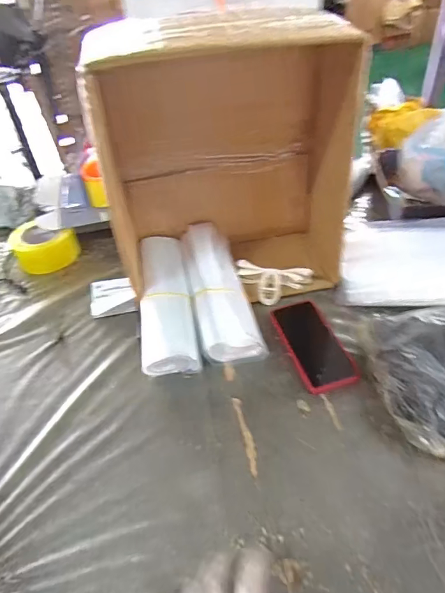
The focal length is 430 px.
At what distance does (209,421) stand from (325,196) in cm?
40.6

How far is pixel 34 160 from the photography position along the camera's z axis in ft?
4.592

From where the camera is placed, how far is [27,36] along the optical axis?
3.548 feet

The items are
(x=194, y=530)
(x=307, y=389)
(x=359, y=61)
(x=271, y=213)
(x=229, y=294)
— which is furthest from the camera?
(x=271, y=213)

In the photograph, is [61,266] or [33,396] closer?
[33,396]

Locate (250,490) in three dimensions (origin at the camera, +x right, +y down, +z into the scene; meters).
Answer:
(0.033, 0.227, 0.508)

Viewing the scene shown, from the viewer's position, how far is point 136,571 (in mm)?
452

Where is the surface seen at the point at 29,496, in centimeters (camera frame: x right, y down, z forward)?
(-23.2, 24.0, 52.1)

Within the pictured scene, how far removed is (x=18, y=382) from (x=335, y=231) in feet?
1.805

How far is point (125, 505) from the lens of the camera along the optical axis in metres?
0.507

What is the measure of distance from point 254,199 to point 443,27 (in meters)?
2.222

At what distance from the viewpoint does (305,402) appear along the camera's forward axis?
592mm

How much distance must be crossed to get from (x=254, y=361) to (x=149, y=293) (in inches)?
8.06

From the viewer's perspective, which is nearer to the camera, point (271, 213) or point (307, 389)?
point (307, 389)

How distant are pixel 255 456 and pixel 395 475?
0.545 ft

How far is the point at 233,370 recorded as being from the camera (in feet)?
2.106

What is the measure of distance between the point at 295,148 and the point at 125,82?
294 millimetres

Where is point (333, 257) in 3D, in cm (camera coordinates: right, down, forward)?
(19.0, -6.7, 74.4)

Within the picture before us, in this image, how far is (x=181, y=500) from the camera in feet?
1.656

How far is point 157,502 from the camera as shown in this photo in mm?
506

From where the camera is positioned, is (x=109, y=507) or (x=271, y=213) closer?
(x=109, y=507)

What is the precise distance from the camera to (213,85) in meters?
0.668

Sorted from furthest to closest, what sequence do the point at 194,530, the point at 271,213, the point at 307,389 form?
the point at 271,213
the point at 307,389
the point at 194,530
